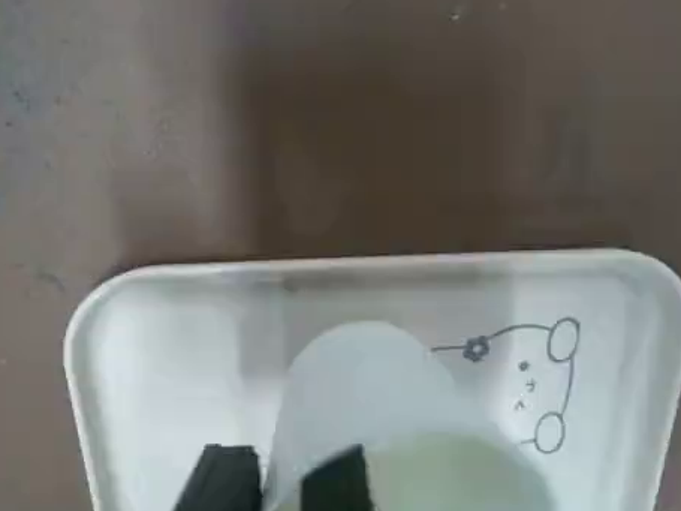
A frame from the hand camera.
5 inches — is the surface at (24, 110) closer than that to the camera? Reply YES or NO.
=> NO.
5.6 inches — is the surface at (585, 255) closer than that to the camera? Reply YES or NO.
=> NO.
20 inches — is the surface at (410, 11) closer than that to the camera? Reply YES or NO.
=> YES.
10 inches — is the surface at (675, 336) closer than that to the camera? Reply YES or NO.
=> YES.
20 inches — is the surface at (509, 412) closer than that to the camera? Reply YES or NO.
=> YES.
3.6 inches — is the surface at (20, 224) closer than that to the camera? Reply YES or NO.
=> NO.
